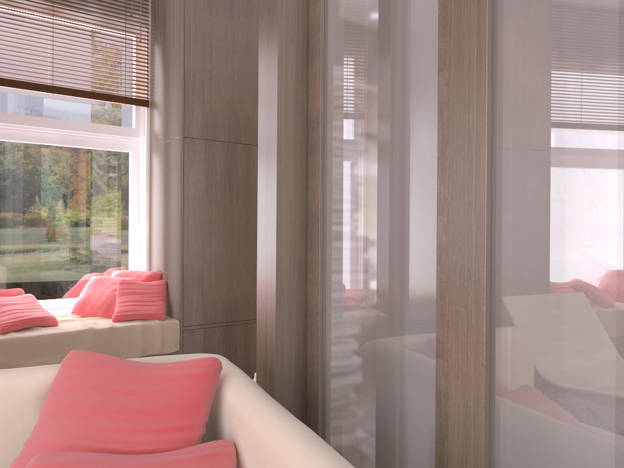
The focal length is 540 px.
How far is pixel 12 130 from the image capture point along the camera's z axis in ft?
12.3

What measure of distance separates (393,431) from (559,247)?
2.31ft

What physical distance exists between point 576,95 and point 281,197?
1.08m

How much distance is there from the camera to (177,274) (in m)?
3.77

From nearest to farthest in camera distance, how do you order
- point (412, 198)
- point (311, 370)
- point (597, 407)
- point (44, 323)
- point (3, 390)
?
point (597, 407) < point (412, 198) < point (3, 390) < point (311, 370) < point (44, 323)

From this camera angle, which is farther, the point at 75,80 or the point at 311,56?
the point at 75,80

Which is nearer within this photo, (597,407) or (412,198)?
(597,407)

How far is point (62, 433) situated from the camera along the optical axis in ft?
4.44

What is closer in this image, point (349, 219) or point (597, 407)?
point (597, 407)

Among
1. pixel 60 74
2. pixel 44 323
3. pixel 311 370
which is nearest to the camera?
pixel 311 370

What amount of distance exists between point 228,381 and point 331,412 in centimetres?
36

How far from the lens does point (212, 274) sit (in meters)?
3.88

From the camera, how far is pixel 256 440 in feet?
3.82

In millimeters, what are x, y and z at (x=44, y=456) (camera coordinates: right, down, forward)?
(-608, 507, 1229)

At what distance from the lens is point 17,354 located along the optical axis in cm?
313

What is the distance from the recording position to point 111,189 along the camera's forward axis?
4159 mm

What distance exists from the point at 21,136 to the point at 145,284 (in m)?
1.34

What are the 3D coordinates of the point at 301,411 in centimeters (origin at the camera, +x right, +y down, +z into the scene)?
(-3, 59, 178)

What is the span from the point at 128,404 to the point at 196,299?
245cm

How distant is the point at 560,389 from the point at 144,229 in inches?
150

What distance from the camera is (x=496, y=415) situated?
3.05 feet

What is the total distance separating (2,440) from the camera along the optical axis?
4.84ft

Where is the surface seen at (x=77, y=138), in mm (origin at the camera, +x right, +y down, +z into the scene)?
(-1734, -708, 3988)
